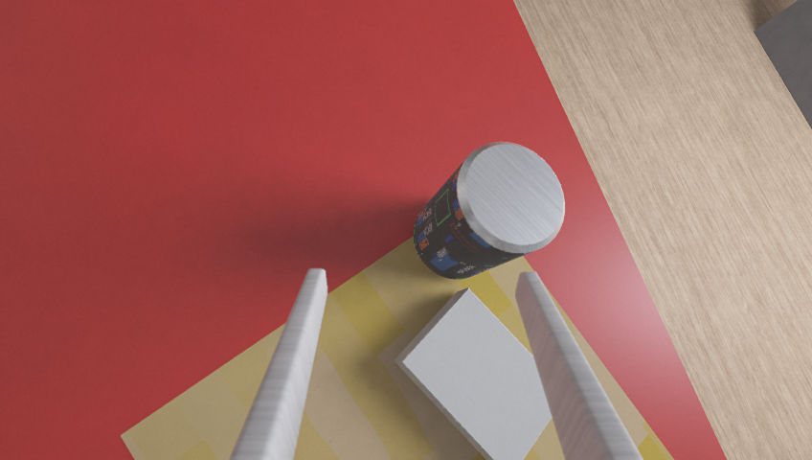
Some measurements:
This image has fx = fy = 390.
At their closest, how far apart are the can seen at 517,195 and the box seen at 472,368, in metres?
0.010
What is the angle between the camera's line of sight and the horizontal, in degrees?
68
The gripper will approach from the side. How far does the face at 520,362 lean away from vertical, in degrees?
90
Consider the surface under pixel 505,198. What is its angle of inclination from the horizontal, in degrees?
0
